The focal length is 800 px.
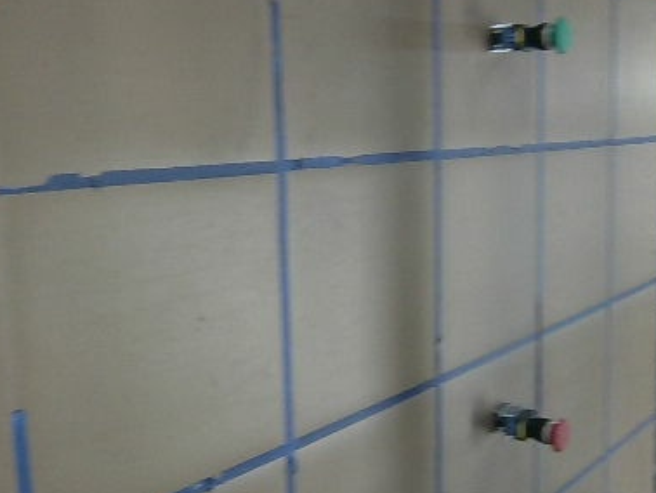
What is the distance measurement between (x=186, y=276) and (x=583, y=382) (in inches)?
31.68

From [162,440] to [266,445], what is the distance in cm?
11.7

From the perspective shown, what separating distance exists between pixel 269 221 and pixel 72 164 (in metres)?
0.19

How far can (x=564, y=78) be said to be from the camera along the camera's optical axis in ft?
3.50

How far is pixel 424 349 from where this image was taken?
85.5cm

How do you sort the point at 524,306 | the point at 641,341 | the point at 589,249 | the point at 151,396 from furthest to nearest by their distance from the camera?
the point at 641,341, the point at 589,249, the point at 524,306, the point at 151,396

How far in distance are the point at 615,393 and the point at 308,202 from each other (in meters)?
0.83

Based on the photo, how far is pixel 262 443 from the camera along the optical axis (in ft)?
2.19

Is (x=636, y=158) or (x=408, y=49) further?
(x=636, y=158)

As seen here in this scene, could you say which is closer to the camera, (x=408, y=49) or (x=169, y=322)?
(x=169, y=322)

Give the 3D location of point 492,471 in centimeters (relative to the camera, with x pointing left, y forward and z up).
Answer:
(-19.7, 99.9, -27.2)

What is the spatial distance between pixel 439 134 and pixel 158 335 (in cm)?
40.4

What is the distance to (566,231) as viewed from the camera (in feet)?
3.66

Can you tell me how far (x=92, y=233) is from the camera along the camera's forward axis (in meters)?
0.52

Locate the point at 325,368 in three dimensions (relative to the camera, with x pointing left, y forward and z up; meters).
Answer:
(0.003, 0.727, -0.110)

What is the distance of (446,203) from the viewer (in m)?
0.86

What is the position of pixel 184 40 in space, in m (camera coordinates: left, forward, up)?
(0.101, 0.562, 0.146)

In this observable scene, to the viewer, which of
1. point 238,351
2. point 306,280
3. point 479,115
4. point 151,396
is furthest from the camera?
point 479,115

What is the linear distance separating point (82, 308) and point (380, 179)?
0.34m

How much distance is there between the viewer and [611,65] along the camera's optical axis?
46.86 inches

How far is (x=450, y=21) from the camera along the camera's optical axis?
83.8 centimetres

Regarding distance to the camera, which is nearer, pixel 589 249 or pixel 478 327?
pixel 478 327

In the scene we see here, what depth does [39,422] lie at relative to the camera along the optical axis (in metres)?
0.50
